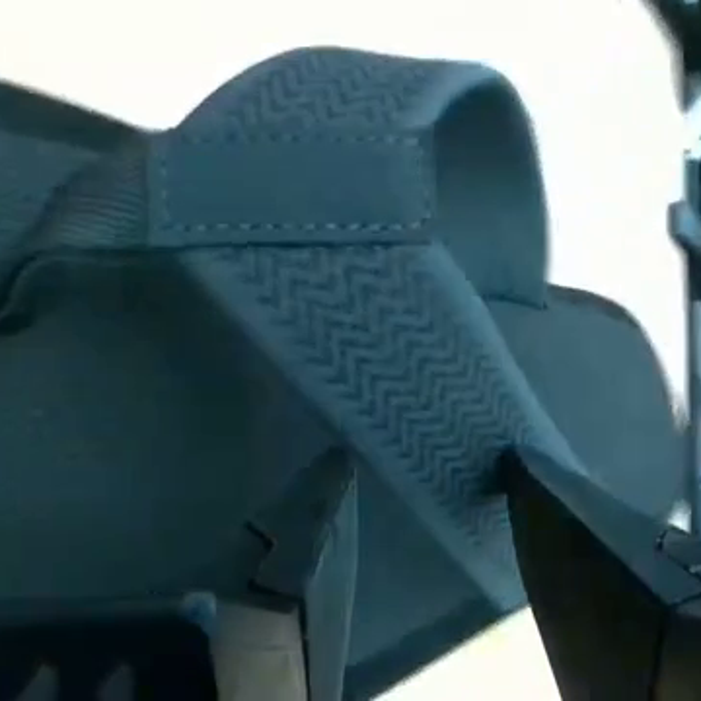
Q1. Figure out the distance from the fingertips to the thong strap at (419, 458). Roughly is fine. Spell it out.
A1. One centimetre

